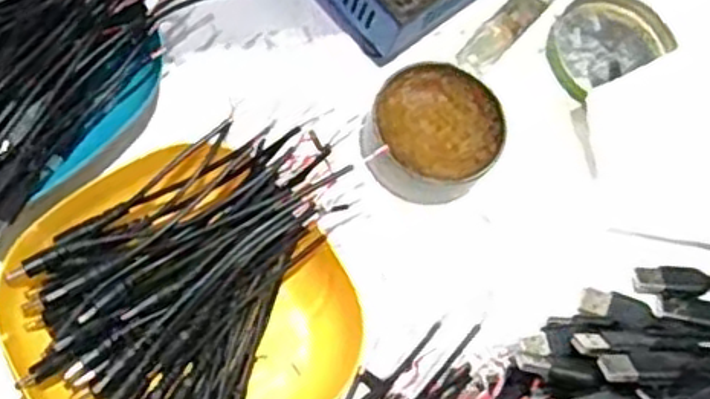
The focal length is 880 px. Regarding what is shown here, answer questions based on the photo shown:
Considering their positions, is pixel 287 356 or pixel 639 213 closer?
pixel 287 356

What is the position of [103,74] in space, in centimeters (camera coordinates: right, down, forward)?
(-11.7, -5.9, 40.2)

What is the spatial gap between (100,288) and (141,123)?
8.8 cm

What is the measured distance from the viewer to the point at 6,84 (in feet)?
1.249

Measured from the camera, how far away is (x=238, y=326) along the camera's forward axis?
0.381 m

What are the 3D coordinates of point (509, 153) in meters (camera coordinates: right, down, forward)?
(0.076, -0.023, 0.459)

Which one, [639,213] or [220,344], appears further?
[639,213]

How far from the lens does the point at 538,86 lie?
47.6cm

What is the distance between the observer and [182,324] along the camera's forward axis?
37.2 cm

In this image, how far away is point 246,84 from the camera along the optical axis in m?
0.449

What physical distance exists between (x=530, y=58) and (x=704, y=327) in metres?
0.156

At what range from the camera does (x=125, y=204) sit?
0.387 meters

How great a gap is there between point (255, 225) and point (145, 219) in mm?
50

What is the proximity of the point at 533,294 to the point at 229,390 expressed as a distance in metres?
0.154

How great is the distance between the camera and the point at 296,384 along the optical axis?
0.390 meters

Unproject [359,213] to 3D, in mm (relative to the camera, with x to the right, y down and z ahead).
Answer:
(2, 7, 435)

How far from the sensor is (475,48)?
1.557ft

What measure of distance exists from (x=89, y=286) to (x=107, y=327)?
20 millimetres

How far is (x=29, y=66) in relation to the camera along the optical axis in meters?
0.385

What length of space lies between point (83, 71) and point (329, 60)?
130 millimetres

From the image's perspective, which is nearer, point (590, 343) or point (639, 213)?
point (590, 343)
